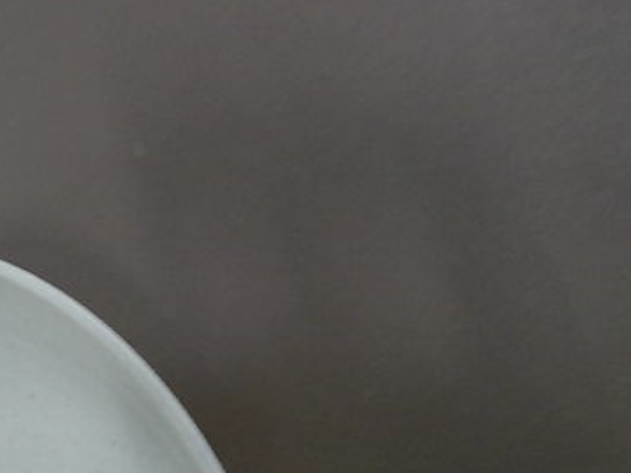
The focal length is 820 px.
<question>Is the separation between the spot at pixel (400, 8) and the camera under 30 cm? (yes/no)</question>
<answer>Yes.</answer>
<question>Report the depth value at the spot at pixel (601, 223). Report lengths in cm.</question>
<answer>18.3 cm.</answer>
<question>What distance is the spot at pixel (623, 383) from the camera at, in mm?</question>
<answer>Somewhere near 174 mm.</answer>
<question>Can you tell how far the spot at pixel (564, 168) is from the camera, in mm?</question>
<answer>Roughly 189 mm from the viewpoint.</answer>
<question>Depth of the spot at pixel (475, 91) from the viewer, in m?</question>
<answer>Roughly 0.200 m from the viewpoint.</answer>
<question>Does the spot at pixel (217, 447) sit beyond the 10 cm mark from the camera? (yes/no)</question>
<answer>Yes.</answer>
